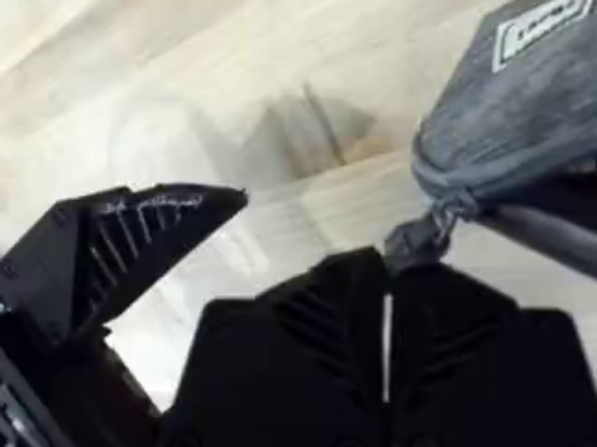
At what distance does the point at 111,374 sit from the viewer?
285 mm

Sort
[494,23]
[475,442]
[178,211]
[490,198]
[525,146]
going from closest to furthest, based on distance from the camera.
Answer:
[475,442] → [525,146] → [490,198] → [494,23] → [178,211]

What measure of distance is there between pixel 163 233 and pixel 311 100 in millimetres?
108

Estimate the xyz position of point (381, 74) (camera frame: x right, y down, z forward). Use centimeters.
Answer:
(3.6, -6.5, 29.3)

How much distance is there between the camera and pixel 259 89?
346 mm

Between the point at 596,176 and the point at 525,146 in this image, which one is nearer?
the point at 525,146

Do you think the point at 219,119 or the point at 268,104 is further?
the point at 219,119

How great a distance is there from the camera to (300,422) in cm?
11.8

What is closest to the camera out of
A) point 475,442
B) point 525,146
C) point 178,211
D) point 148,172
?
point 475,442

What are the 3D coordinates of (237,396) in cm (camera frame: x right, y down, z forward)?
(-1.1, 3.1, 12.5)

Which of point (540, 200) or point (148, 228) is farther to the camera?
point (148, 228)

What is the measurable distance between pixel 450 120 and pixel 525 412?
10.7 centimetres

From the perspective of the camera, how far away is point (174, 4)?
0.360 meters

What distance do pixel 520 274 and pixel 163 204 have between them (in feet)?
0.501

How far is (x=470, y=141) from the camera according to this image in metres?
0.191

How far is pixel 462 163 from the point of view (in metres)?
0.192

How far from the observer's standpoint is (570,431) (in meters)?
0.108

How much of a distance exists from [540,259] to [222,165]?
7.49 inches

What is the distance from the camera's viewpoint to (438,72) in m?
0.274

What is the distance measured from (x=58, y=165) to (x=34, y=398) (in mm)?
278

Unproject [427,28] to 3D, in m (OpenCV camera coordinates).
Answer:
(0.052, -0.079, 0.269)

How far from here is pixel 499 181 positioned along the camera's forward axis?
0.169 metres
